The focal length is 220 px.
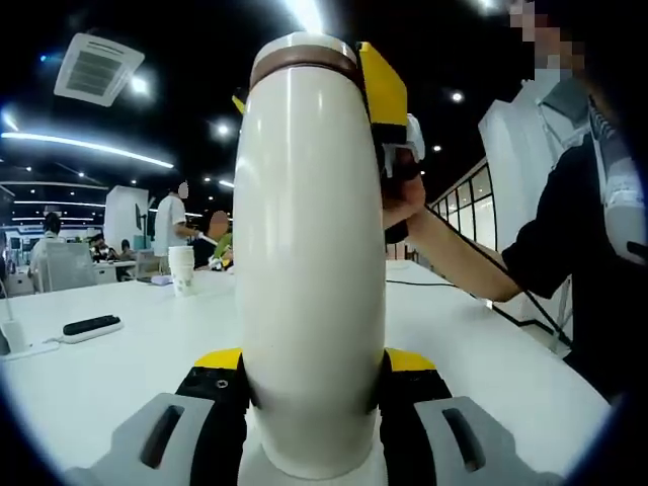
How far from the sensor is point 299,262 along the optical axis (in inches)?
2.79

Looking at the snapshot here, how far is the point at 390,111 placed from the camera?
0.10 metres

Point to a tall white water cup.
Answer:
(309, 273)

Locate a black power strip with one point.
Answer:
(91, 326)

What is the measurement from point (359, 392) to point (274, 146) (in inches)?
4.05

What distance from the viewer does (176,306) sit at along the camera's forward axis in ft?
1.26

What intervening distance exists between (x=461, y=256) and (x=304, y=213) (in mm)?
275

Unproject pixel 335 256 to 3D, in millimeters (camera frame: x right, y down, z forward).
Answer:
(3, 2, 73)

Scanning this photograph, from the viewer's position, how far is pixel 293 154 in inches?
2.86

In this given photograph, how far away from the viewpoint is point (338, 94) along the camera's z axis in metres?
0.08

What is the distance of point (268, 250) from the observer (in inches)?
2.85

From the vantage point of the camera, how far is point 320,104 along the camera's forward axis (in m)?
0.07

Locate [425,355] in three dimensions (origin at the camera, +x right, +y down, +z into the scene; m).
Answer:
(0.113, 0.120, 0.206)

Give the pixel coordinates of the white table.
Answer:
(122, 375)

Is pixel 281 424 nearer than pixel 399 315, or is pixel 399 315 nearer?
pixel 281 424

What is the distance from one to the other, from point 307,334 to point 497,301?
400 millimetres

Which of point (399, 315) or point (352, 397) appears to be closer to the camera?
point (352, 397)

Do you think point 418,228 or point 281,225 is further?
point 418,228

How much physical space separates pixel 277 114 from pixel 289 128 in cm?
1.0

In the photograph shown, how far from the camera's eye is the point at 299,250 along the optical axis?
0.07 meters

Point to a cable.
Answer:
(429, 285)
